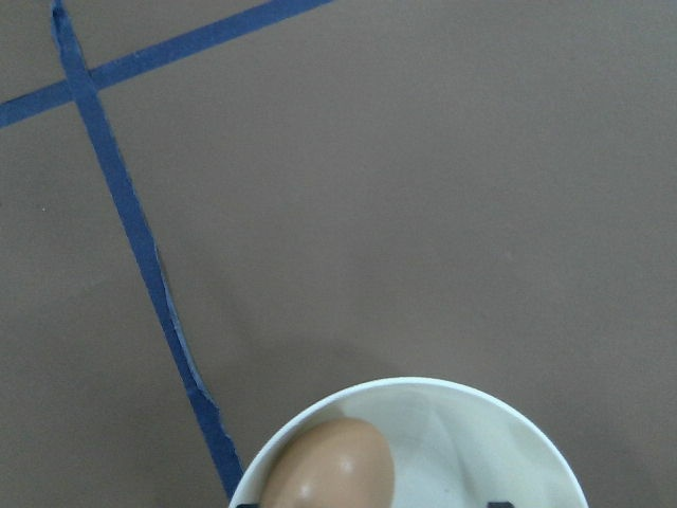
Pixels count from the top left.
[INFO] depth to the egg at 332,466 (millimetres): 165
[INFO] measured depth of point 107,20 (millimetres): 213
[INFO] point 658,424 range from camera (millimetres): 208
